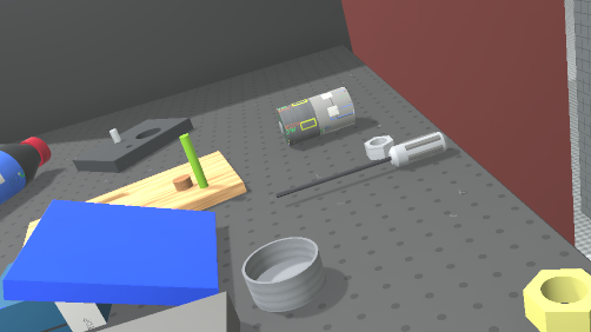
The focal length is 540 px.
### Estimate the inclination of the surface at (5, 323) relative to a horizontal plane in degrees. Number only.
90

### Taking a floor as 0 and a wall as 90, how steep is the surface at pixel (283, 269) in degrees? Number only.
1

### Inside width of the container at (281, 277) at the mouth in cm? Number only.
3.7

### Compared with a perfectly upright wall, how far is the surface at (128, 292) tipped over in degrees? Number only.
0

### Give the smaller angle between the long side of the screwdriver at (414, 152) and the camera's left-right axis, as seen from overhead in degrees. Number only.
9

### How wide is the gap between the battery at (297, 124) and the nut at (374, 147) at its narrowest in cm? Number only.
5.7

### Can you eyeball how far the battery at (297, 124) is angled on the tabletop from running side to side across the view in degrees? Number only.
13

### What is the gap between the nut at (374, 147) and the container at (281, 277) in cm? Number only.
12.6

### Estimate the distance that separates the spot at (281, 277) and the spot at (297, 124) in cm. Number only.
19.5

